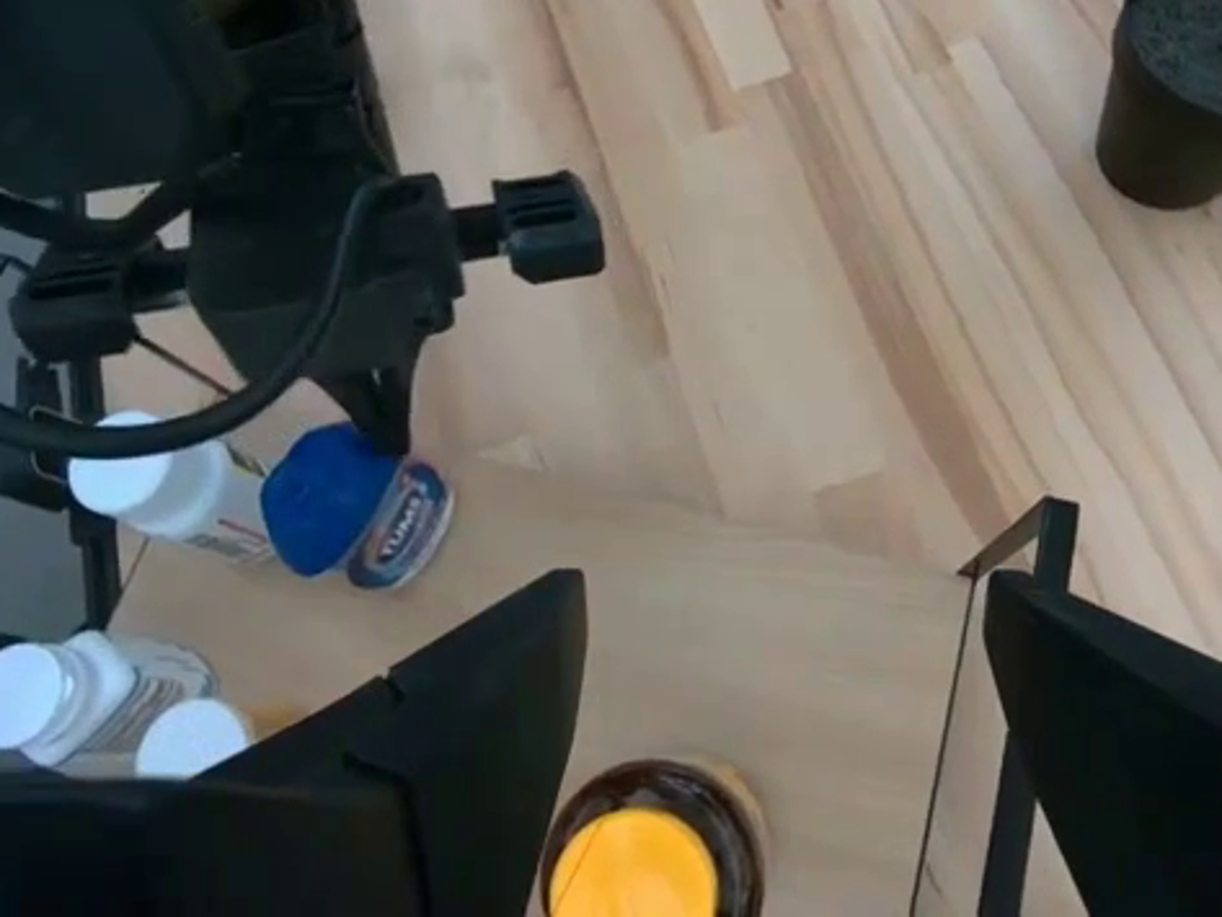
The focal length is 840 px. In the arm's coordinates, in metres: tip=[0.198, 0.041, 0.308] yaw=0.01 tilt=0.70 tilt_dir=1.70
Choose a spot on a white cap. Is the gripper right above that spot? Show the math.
White cap: pixel (197, 734)
Where the gripper would land: (806, 704)
Error right in the image: about -0.233 m
Error up in the image: about -0.016 m
Image right, in the arm's axes = (cos(yaw), sin(yaw)) = (cos(0.01), sin(0.01)) = (1.000, 0.010)
Image up, in the arm's axes = (-sin(yaw), cos(yaw)) = (-0.010, 1.000)
Move = error right * image right + error up * image up = -0.233 * (1.000, 0.010) + (-0.016) * (-0.010, 1.000) = (-0.233, -0.018) m
Target = tip + move = (0.198, 0.041) + (-0.233, -0.018) = (-0.035, 0.023) m
Distance to move = sqrt((-0.233)^2 + (-0.018)^2) = 0.234 m
Lined up (within 0.02 m)? 0.234 >= 0.02, so no
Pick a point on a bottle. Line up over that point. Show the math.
Bottle: pixel (182, 494)
Where the gripper would land: (806, 704)
Error right in the image: about -0.254 m
Error up in the image: about 0.080 m
Image right, in the arm's axes = (cos(yaw), sin(yaw)) = (cos(0.01), sin(0.01)) = (1.000, 0.010)
Image up, in the arm's axes = (-sin(yaw), cos(yaw)) = (-0.010, 1.000)
Move = error right * image right + error up * image up = -0.254 * (1.000, 0.010) + 0.080 * (-0.010, 1.000) = (-0.255, 0.077) m
Target = tip + move = (0.198, 0.041) + (-0.255, 0.077) = (-0.057, 0.118) m
Distance to move = sqrt((-0.255)^2 + 0.077^2) = 0.266 m
Lined up already (within 0.02 m)? 0.266 >= 0.02, so no
